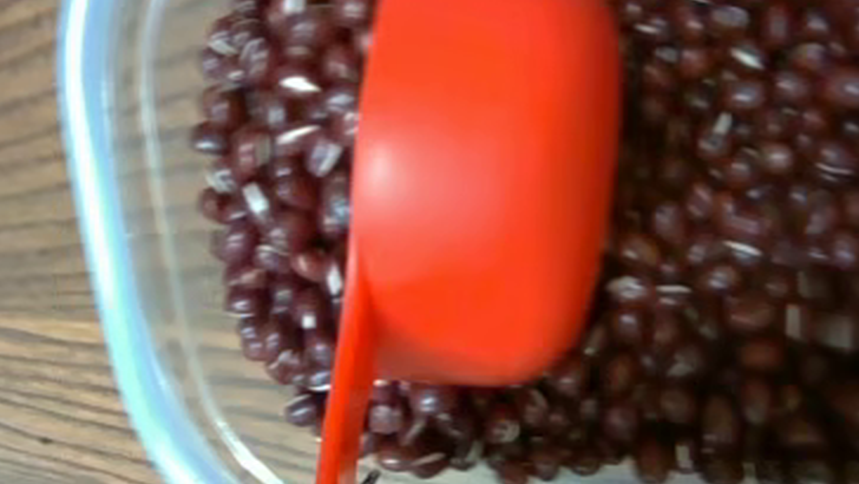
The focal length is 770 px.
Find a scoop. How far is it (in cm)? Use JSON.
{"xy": [492, 72], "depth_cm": 8.8}
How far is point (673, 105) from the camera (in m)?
0.109
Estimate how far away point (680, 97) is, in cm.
10.9
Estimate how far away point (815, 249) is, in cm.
10.5
